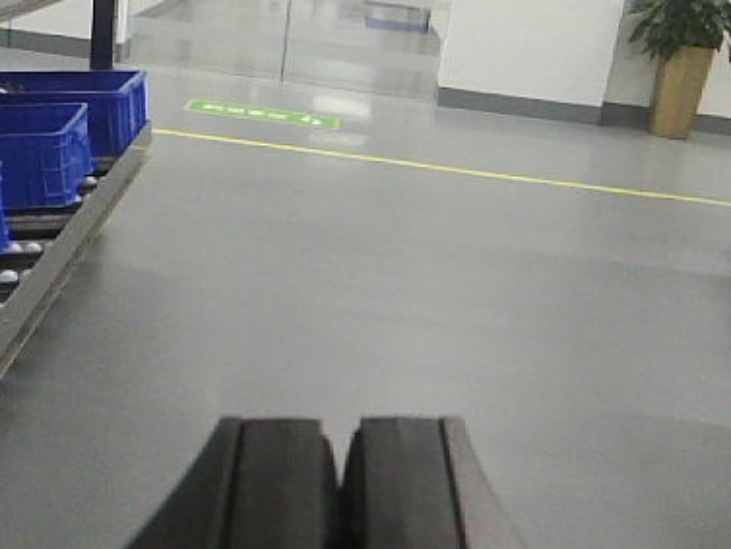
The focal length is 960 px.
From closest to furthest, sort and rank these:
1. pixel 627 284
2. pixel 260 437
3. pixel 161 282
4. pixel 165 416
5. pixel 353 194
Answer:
1. pixel 260 437
2. pixel 165 416
3. pixel 161 282
4. pixel 627 284
5. pixel 353 194

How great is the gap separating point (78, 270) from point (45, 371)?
58.2 cm

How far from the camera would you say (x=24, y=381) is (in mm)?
2002

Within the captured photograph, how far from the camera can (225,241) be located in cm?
296.1

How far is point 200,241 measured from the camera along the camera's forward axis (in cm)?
293.0

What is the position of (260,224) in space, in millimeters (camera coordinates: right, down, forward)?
(-350, -169, 3172)

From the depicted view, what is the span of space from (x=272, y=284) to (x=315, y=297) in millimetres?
137

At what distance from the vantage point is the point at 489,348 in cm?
250.4

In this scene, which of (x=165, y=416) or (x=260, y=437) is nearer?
(x=260, y=437)

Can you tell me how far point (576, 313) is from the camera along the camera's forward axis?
2.809 m

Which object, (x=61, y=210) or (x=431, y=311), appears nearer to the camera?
(x=61, y=210)

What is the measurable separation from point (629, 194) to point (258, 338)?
235.7 cm

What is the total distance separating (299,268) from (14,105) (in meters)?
0.969

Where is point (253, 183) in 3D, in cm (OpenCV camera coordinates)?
(-42.8, -34.9, 360.3)

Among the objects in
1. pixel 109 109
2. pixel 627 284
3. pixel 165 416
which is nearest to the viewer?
pixel 165 416

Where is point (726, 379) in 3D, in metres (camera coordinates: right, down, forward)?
(0.929, 0.267, 2.531)

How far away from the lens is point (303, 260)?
288.8 centimetres

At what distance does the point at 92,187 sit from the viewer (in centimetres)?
218.8

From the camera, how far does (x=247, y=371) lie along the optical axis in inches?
86.00

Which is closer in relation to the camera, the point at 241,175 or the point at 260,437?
the point at 260,437

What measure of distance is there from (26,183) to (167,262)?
78.0 centimetres

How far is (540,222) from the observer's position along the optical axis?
11.853 ft

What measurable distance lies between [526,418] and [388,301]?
633mm
